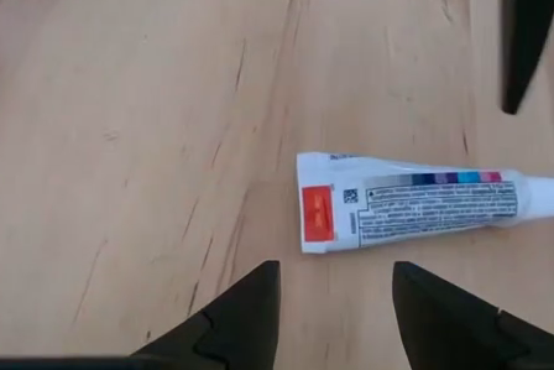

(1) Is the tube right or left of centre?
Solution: right
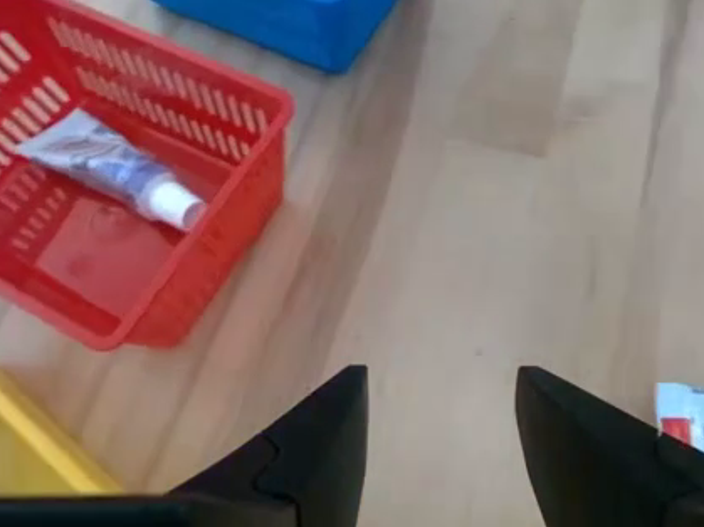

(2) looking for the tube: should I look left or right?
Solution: left
